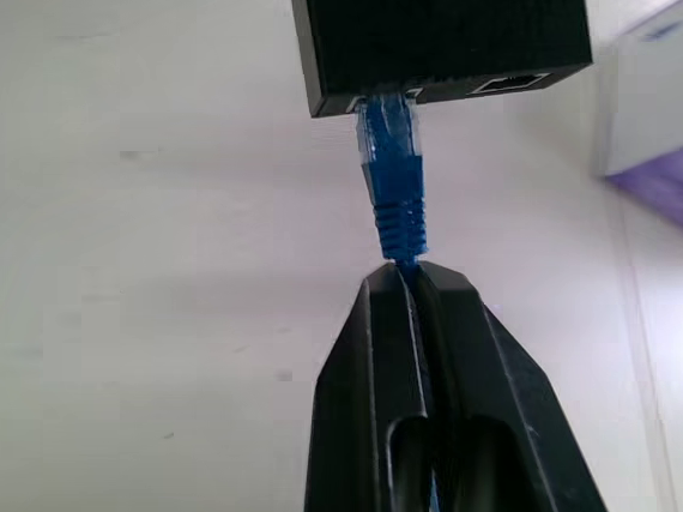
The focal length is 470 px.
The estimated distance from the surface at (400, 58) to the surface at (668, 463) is 25.2 cm.
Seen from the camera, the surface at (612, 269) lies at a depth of 24.1 cm.
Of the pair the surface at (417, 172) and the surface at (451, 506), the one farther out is the surface at (417, 172).
